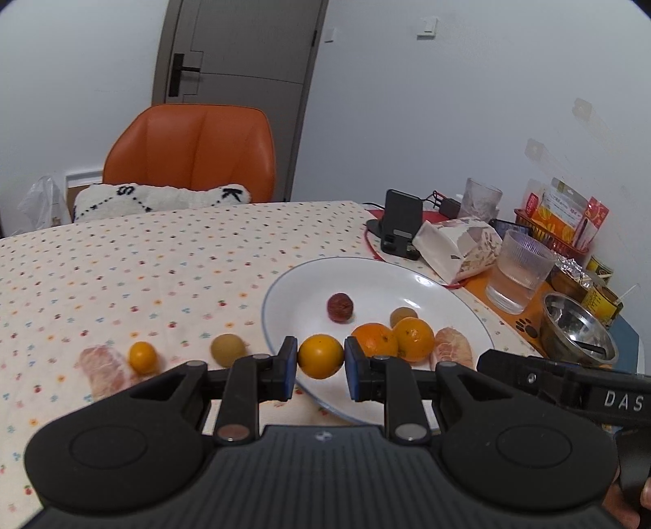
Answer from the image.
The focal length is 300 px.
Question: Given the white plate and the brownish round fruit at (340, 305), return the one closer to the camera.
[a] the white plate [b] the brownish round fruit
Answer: [b]

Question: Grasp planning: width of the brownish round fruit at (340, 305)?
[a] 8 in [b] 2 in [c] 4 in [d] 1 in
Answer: [d]

